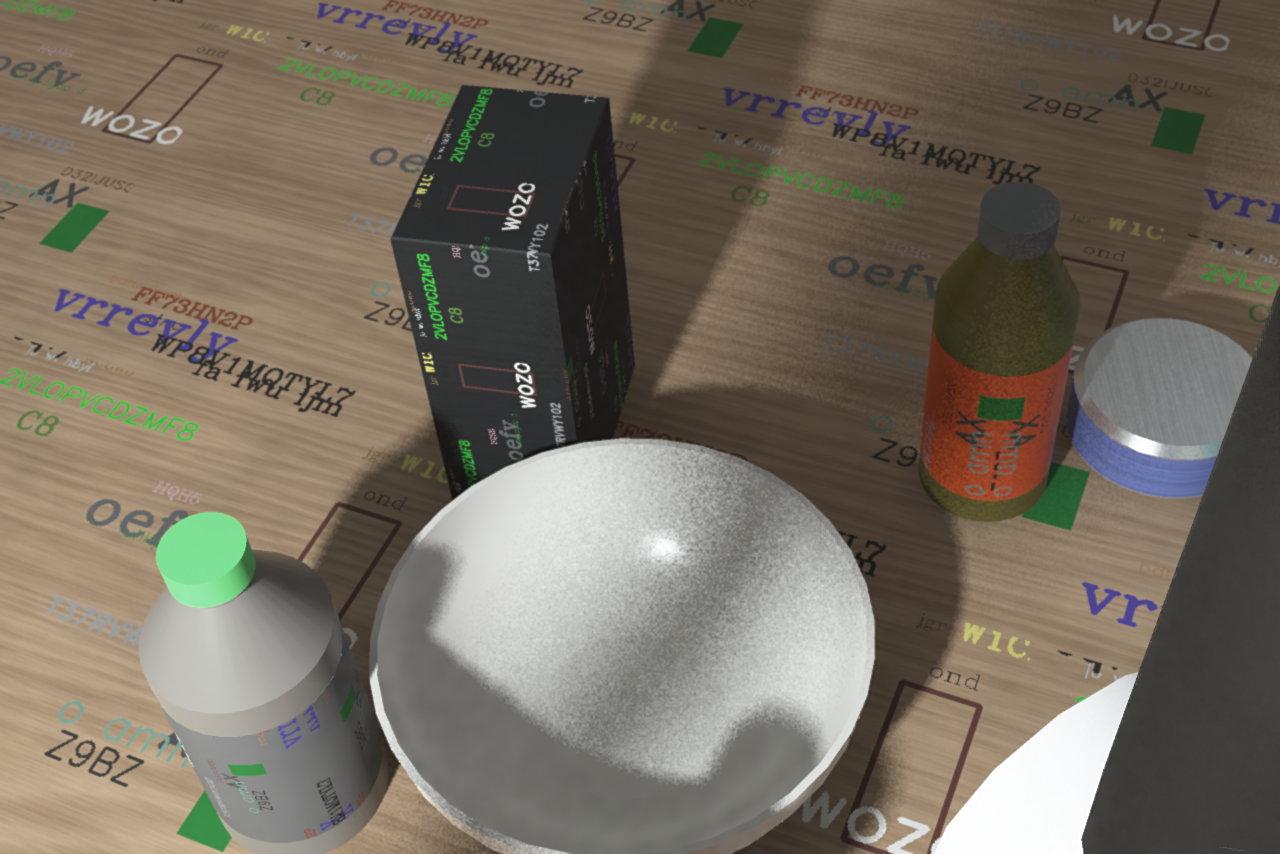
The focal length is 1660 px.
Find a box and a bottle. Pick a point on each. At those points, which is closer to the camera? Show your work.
Box: at (517, 279), depth ≈ 63.9 cm
Bottle: at (262, 690), depth ≈ 56.5 cm
Compare the depths: 56.5 < 63.9
Closer to the camera: bottle
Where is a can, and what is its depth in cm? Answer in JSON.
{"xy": [1155, 404], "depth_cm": 72.6}
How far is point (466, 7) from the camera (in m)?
1.02
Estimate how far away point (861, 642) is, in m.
0.63
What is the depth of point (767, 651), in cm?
68.2
